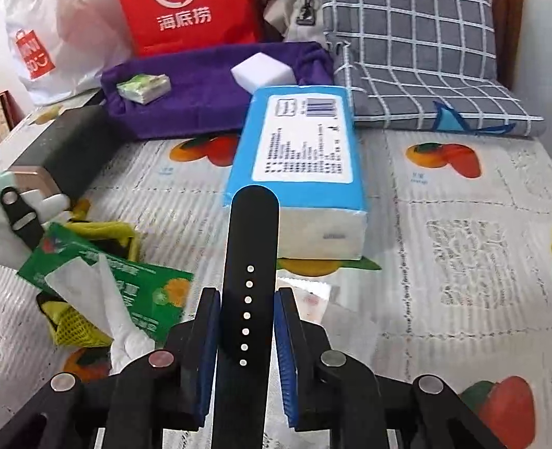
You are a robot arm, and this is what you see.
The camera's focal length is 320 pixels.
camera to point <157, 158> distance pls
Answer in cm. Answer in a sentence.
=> The photo places point <157, 158> at a depth of 33.1 centimeters.
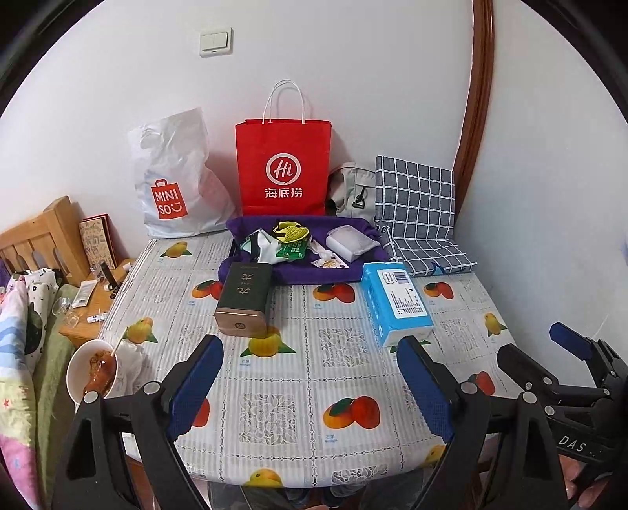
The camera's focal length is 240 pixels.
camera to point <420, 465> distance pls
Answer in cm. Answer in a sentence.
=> The photo places point <420, 465> at a depth of 23.4 centimeters.
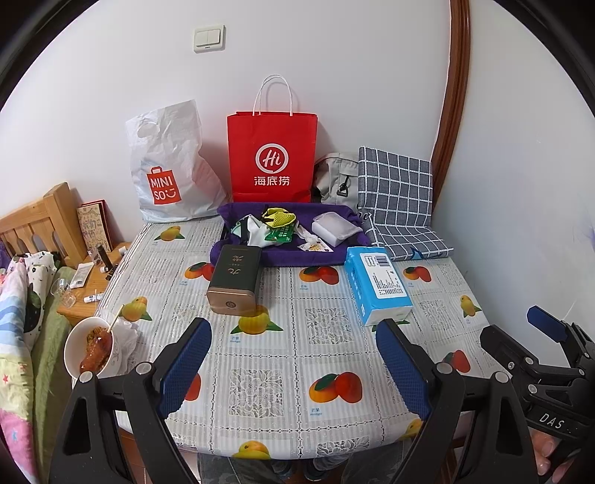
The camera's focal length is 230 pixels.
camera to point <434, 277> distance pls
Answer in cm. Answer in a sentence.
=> The photo places point <434, 277> at a depth of 49.7 centimeters.
